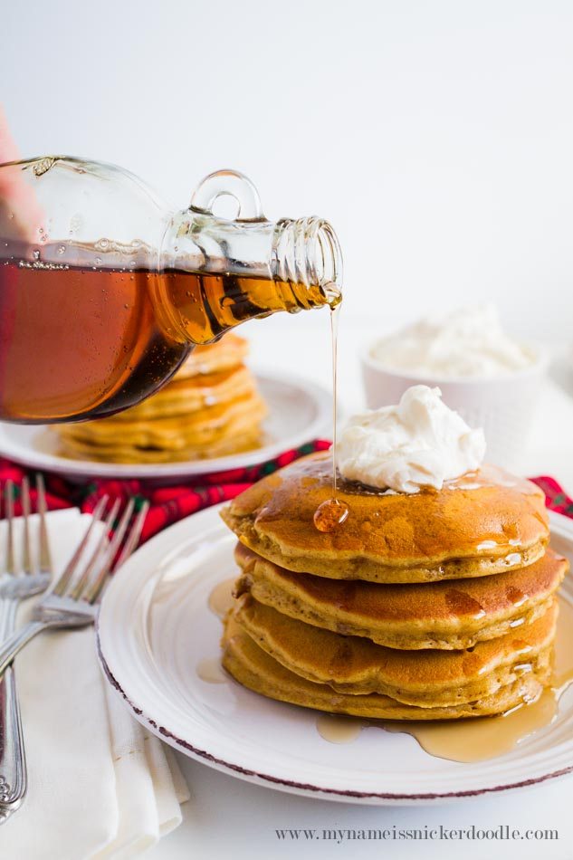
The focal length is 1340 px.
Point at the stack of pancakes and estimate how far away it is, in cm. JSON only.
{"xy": [394, 597], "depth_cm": 44.2}
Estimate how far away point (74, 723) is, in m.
0.451
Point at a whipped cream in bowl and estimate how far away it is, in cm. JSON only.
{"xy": [463, 374], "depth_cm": 68.6}
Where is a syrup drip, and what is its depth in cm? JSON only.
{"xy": [333, 505], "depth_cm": 45.8}
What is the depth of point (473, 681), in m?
0.439
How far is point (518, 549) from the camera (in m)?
0.446
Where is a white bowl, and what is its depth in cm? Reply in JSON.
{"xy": [471, 401], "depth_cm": 67.1}
